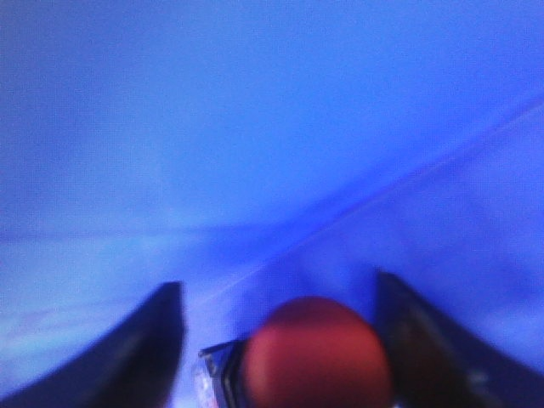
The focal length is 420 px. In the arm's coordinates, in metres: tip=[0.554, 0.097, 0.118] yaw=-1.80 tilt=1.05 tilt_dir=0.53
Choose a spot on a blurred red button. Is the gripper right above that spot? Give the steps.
Blurred red button: pixel (314, 352)
Going straight down, the gripper lands at: (281, 309)
Error right in the picture ≈ 0.014 m
Error up in the picture ≈ -0.011 m
Picture right, in the arm's axes = (cos(yaw), sin(yaw)) = (cos(-1.80), sin(-1.80)) = (-0.227, -0.974)
Picture up, in the arm's axes = (-sin(yaw), cos(yaw)) = (0.974, -0.227)
Move = error right × picture right + error up × picture up = 0.014 × (-0.227, -0.974) + (-0.011) × (0.974, -0.227) = (-0.014, -0.011) m
Target = tip + move = (0.554, 0.097) + (-0.014, -0.011) = (0.540, 0.086) m
Length of the move = √((-0.014)² + (-0.011)²) = 0.018 m
Lined up (within 0.02 m)? 0.018 < 0.02, so yes
